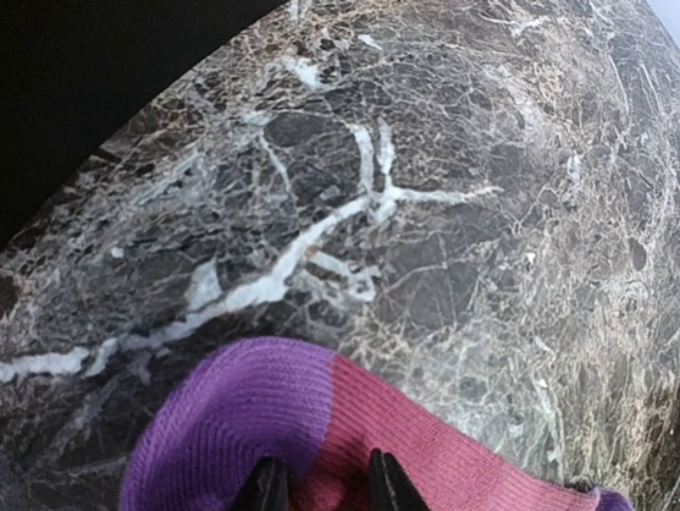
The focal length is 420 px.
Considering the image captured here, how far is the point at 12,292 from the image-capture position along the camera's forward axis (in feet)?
0.28

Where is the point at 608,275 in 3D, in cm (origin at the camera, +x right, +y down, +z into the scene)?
(11.5, 0.9, 15.5)

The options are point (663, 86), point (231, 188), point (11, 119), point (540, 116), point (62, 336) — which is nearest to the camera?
point (11, 119)

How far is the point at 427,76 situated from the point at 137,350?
13.1cm

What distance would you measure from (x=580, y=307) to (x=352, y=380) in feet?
0.33

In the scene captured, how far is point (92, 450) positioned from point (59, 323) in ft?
0.11

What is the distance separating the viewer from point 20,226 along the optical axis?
0.09m

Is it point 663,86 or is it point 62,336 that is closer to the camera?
point 62,336

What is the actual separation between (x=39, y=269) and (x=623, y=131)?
26.1 centimetres

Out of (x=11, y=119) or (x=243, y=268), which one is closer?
(x=11, y=119)

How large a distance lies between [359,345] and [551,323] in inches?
2.96

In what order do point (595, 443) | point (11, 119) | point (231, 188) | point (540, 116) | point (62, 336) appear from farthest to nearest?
point (540, 116) → point (595, 443) → point (231, 188) → point (62, 336) → point (11, 119)

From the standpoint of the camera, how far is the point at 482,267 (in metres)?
0.13

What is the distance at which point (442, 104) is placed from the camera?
5.58 inches

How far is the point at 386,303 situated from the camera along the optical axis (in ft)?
0.39

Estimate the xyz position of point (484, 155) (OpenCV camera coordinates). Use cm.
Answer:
(5.2, -3.6, 14.3)

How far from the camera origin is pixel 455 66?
0.490ft

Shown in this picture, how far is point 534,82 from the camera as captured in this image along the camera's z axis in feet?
0.54

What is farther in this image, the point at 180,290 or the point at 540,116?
the point at 540,116

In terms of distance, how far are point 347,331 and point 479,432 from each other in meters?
0.06

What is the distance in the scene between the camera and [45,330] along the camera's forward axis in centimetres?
8.6

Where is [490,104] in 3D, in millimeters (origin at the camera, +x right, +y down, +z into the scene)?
(59, -59, 151)

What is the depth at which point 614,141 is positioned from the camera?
0.18 m
